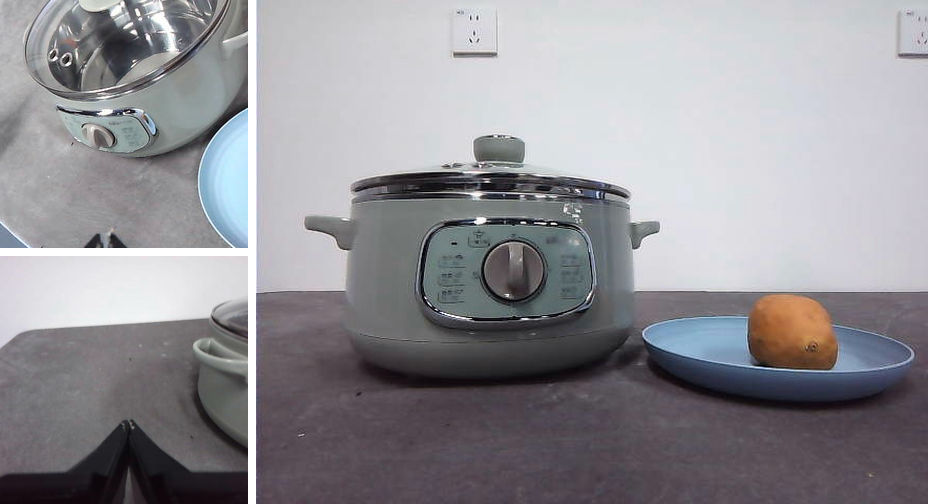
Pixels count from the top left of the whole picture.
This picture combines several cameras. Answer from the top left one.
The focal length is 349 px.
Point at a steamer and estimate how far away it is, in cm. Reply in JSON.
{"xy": [161, 91], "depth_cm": 34.2}
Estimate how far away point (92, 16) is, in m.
0.465
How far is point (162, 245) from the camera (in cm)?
39.4
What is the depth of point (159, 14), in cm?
47.1
